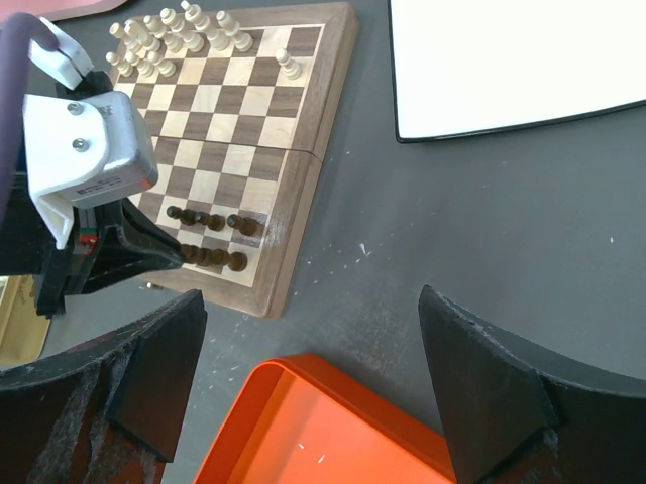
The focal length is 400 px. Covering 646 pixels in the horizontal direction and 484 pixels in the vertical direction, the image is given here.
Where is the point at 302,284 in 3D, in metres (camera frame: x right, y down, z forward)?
(-0.018, 0.034, 0.339)

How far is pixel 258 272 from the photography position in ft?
1.077

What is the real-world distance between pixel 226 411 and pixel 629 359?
30.2cm

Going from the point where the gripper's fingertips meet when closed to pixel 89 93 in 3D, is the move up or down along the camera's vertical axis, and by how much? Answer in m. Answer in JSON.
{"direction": "up", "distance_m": 0.087}

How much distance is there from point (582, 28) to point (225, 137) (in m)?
0.295

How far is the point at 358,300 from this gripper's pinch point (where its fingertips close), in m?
0.173

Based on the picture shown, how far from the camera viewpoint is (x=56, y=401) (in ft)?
0.208

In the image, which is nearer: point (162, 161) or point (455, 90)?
point (455, 90)

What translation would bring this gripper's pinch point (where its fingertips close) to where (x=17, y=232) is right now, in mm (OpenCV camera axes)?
(-153, -27, 52)

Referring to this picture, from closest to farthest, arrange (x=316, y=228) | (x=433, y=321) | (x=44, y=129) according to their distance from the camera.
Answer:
(x=433, y=321) < (x=44, y=129) < (x=316, y=228)

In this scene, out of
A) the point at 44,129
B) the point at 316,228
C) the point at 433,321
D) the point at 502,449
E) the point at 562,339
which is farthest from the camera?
the point at 316,228

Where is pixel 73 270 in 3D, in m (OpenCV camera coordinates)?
(-0.142, 0.014, 0.222)

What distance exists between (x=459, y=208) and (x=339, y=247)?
0.329 feet

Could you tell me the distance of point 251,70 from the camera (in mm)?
373

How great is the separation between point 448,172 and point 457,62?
0.287 feet

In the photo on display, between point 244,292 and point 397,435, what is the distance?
0.161 metres

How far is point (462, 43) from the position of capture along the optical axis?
12.15 inches

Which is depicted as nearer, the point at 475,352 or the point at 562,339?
the point at 475,352

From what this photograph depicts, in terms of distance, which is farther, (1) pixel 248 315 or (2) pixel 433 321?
(1) pixel 248 315

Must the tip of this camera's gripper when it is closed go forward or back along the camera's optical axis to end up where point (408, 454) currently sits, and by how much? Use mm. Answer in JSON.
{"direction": "forward", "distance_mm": 79}

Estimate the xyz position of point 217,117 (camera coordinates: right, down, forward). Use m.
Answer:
(-0.101, -0.123, 0.378)

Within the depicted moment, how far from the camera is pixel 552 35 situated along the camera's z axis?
0.934ft

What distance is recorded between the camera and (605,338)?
0.250m

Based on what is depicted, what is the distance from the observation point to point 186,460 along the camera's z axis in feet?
1.150

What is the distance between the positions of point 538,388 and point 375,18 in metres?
0.372

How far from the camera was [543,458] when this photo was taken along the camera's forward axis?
0.230ft

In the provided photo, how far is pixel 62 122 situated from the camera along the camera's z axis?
0.530 ft
